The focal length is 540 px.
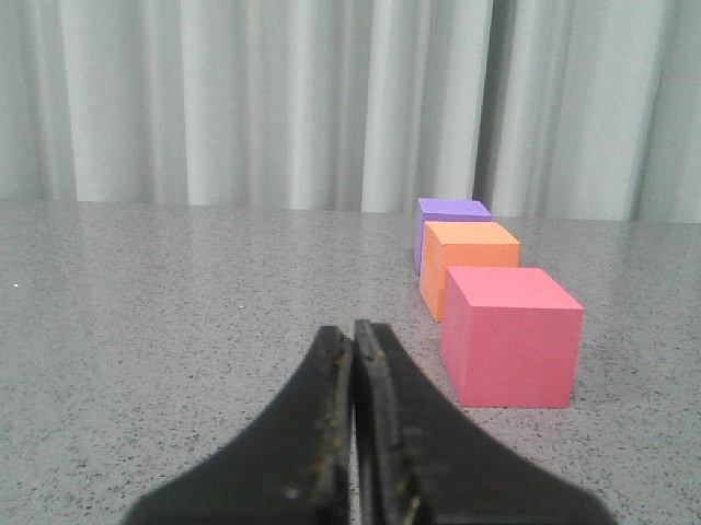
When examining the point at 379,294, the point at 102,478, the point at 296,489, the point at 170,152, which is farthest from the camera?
the point at 170,152

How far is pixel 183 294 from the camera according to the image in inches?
16.95

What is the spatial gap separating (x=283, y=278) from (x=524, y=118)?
0.40 metres

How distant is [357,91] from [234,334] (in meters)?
0.43

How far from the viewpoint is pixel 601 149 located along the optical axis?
708 mm

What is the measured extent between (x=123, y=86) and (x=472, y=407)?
0.60m

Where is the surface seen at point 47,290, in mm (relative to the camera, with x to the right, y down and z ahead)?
(-241, 42, 431)

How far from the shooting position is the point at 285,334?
371mm

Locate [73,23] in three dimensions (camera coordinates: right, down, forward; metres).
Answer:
(-0.329, -0.255, 0.643)

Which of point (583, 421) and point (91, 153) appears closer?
point (583, 421)

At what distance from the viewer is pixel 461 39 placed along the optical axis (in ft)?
2.18

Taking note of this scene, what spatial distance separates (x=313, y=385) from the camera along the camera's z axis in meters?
0.09

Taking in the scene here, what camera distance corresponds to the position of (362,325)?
12.1 centimetres

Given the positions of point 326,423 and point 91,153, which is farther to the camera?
point 91,153

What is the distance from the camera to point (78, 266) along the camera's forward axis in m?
0.48

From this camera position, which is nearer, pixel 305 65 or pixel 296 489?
pixel 296 489

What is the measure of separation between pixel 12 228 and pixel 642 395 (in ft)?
2.01

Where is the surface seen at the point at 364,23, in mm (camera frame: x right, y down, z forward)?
(16, -267, 671)

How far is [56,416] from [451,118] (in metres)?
0.56

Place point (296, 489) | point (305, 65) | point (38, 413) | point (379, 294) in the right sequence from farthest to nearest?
point (305, 65) → point (379, 294) → point (38, 413) → point (296, 489)

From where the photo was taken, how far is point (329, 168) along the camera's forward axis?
0.73 meters

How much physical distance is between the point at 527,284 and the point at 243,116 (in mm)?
506

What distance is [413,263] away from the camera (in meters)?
0.52
